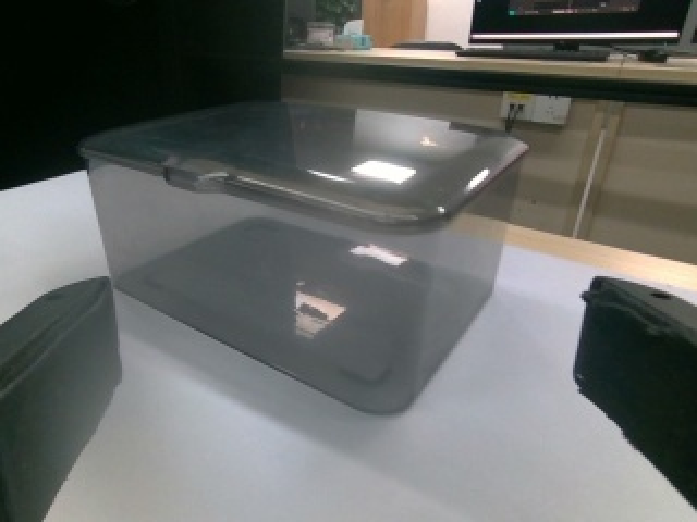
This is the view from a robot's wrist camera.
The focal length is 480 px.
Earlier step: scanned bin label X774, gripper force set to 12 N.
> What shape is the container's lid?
rectangular with rounded corners
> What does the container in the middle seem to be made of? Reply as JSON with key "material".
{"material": "plastic"}
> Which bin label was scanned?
X774
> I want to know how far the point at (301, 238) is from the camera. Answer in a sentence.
The depth is 0.203 meters.
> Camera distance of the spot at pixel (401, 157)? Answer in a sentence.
The depth is 0.234 meters.
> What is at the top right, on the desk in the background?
a computer monitor
